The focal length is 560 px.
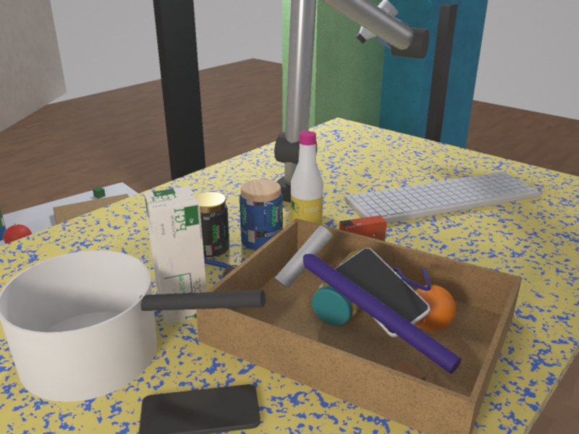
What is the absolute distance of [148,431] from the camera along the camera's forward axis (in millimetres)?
690

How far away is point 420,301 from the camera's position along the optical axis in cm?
80.7

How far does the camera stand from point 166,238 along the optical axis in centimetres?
82.2

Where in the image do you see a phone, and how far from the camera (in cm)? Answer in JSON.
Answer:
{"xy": [200, 411], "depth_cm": 71.9}

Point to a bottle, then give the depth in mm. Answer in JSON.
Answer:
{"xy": [307, 182], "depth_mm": 1014}

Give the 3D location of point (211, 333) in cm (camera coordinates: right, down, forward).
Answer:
(-11.4, 17.2, 82.9)

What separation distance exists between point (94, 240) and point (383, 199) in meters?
0.619

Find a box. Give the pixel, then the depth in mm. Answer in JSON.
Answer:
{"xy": [176, 246], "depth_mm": 833}

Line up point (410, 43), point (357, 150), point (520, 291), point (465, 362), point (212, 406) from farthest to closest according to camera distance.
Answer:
point (357, 150)
point (410, 43)
point (520, 291)
point (465, 362)
point (212, 406)

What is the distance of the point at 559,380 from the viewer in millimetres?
805

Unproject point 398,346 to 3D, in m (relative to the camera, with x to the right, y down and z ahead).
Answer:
(0.161, 0.193, 0.837)

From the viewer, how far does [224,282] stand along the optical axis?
2.833ft

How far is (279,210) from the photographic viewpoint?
1063 mm

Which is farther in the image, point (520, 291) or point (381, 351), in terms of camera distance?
point (520, 291)

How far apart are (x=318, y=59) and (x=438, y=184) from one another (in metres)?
1.043

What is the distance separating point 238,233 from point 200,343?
34.0 cm

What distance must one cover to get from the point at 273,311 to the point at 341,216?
368mm

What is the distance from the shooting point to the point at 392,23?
1274 millimetres

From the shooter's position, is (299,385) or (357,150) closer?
(299,385)

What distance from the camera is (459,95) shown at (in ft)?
9.184
